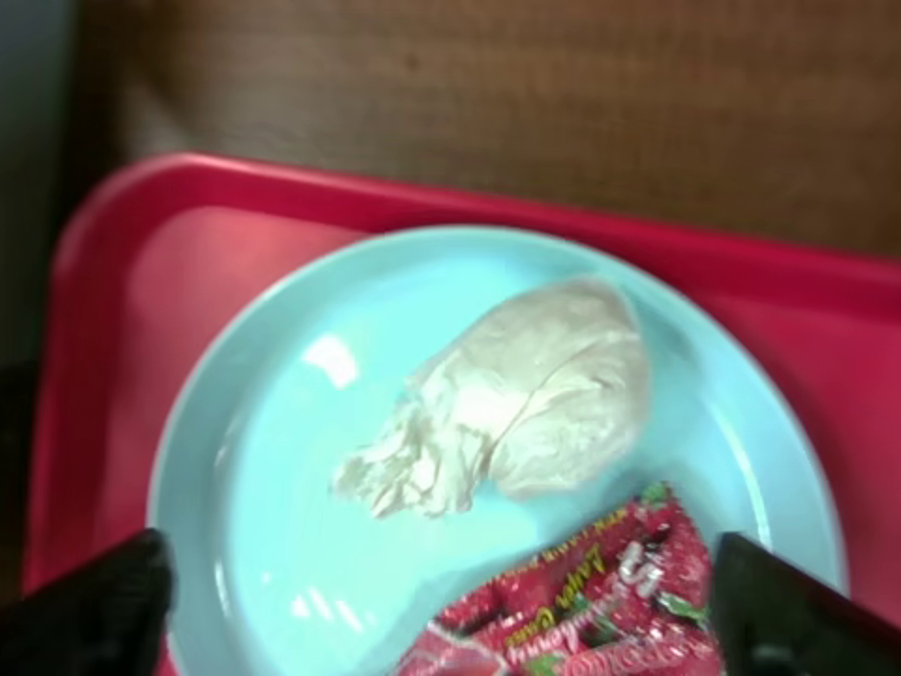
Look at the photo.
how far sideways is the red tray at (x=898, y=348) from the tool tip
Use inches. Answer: Right by 4.5 in
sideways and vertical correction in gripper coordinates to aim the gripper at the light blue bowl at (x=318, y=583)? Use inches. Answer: Left by 1.5 in / down by 2.9 in
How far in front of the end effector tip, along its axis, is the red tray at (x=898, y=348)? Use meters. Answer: About 0.066 m
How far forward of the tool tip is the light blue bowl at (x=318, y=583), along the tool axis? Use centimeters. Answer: About 6.5 cm
